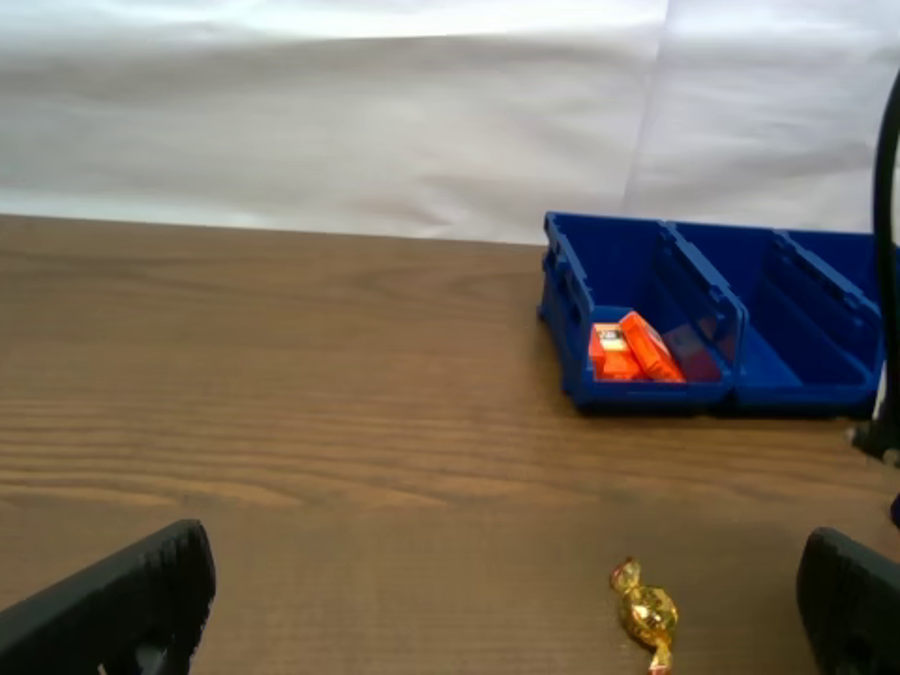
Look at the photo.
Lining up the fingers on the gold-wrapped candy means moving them 0.061 m to the right and 0.154 m down.
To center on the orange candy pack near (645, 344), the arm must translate right.
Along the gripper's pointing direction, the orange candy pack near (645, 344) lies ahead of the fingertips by 0.314 m.
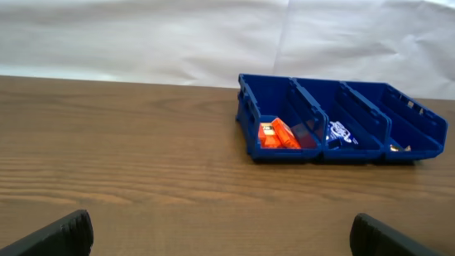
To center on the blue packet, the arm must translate right.
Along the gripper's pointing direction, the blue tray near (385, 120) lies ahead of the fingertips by 0.297 m.
